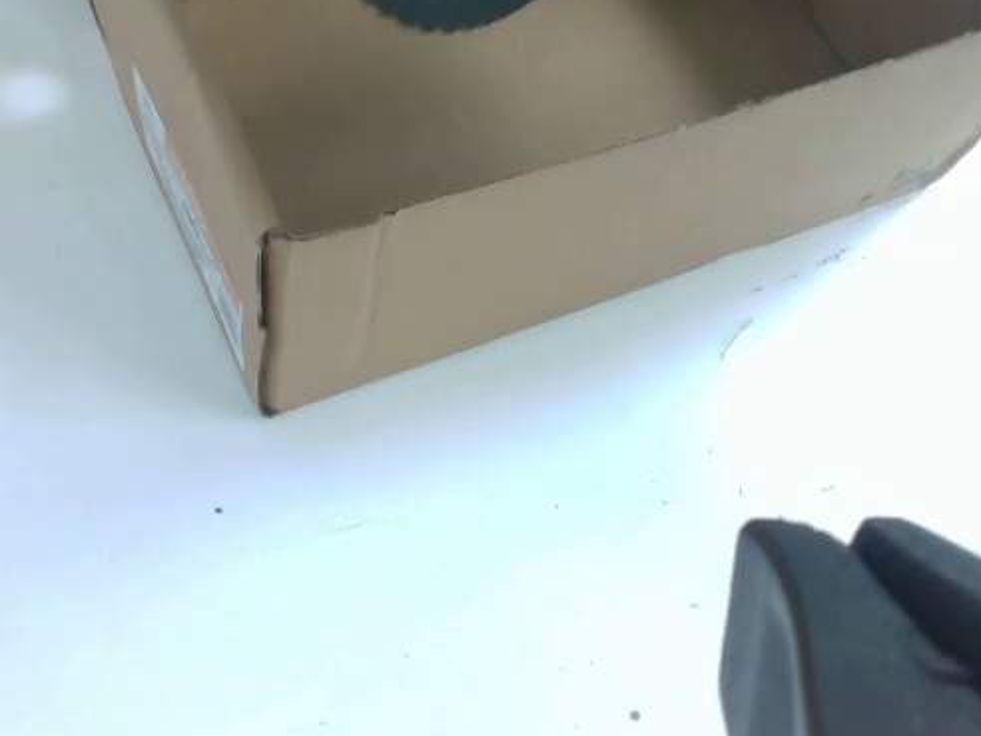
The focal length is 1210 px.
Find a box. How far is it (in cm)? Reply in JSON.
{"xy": [407, 244], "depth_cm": 36.0}
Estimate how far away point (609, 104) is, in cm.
52.4
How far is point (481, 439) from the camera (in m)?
0.455
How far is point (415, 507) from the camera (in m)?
0.441
